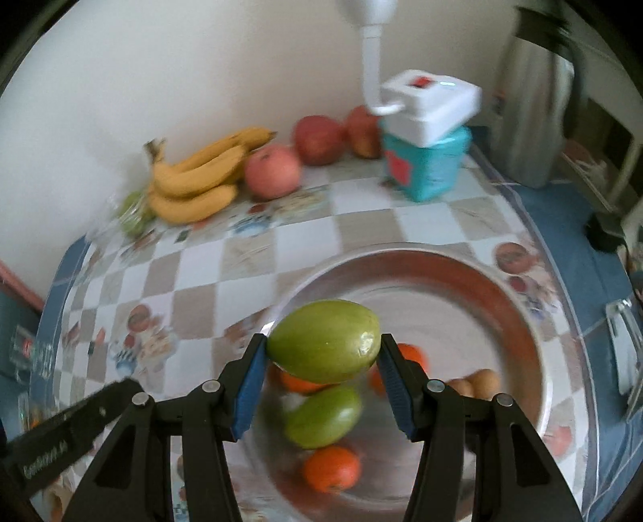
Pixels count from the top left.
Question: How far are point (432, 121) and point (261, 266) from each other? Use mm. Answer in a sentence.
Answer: distance from point (432, 121) to point (261, 266) is roughly 210mm

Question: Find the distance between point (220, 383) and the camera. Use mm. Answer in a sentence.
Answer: Point (220, 383) lies at roughly 76mm from the camera.

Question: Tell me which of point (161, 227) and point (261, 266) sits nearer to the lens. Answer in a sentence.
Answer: Depth-wise, of point (161, 227) and point (261, 266), the nearer is point (261, 266).

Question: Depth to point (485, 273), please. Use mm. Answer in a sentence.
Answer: Looking through the camera, point (485, 273) is about 162mm away.

